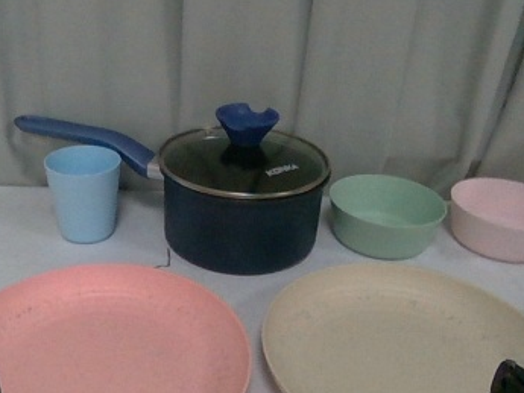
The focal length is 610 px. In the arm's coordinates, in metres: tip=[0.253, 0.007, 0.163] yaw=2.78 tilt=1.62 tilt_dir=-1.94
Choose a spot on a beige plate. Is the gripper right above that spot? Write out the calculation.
Beige plate: at (385, 354)
Where the gripper would land: below the picture
Error right in the picture ≈ 0.167 m
Error up in the picture ≈ 0.303 m
Picture right, in the arm's axes = (cos(yaw), sin(yaw)) = (cos(2.78), sin(2.78)) = (-0.935, 0.354)
Picture up, in the arm's axes = (-sin(yaw), cos(yaw)) = (-0.354, -0.935)
Move = error right · picture right + error up · picture up = 0.167 · (-0.935, 0.354) + 0.303 · (-0.354, -0.935) = (-0.263, -0.224) m
New position = tip + move = (0.253, 0.007) + (-0.263, -0.224) = (-0.010, -0.217) m
Length of the move = √((-0.263)² + (-0.224)²) = 0.345 m
Lined up (within 0.02 m)? 0.345 ≥ 0.02, so no
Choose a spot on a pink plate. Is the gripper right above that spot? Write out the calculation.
Pink plate: at (122, 361)
Where the gripper would land: below the picture
Error right in the picture ≈ -0.041 m
Error up in the picture ≈ 0.291 m
Picture right, in the arm's axes = (cos(yaw), sin(yaw)) = (cos(2.78), sin(2.78)) = (-0.935, 0.354)
Picture up, in the arm's axes = (-sin(yaw), cos(yaw)) = (-0.354, -0.935)
Move = error right · picture right + error up · picture up = -0.041 · (-0.935, 0.354) + 0.291 · (-0.354, -0.935) = (-0.065, -0.287) m
New position = tip + move = (0.253, 0.007) + (-0.065, -0.287) = (0.188, -0.280) m
Length of the move = √((-0.065)² + (-0.287)²) = 0.294 m
Lined up (within 0.02 m)? 0.294 ≥ 0.02, so no
